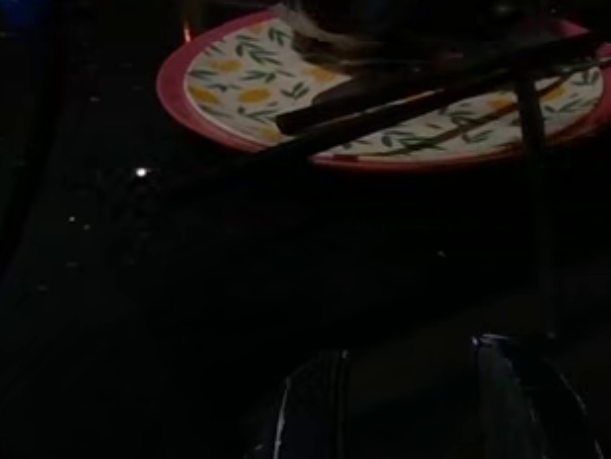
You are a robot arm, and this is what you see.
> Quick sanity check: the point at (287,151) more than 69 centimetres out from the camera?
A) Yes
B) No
B) No
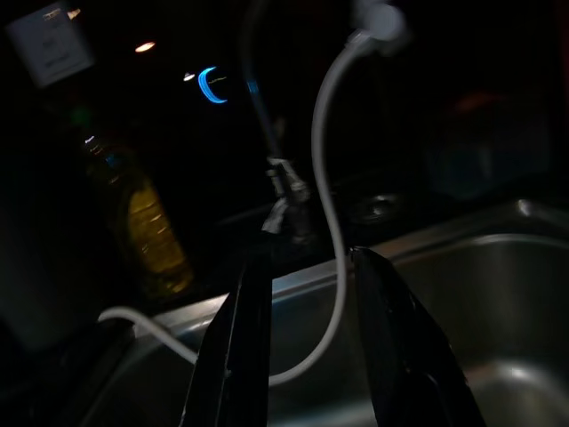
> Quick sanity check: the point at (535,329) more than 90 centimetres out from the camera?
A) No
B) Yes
A) No
